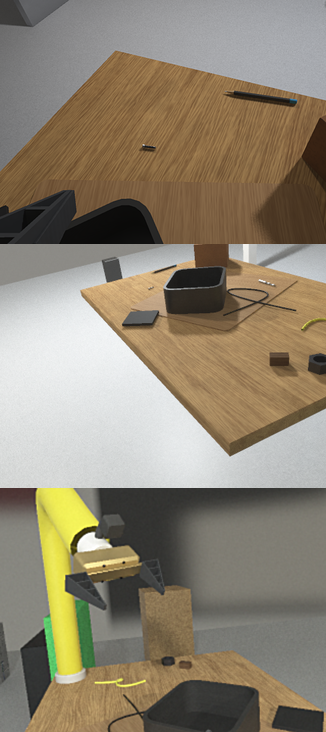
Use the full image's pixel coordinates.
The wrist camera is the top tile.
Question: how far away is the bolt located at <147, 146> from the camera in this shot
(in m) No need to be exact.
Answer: 0.45 m or so.

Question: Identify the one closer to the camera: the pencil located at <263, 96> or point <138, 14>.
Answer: The pencil located at <263, 96> is the nearer one.

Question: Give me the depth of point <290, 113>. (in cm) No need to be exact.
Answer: 46 cm or so.

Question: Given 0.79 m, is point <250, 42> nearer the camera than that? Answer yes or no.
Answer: No.

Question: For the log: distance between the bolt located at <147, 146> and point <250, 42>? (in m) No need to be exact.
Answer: Close to 1.70 m.

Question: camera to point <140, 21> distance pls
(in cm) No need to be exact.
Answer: Estimated at 227 cm.

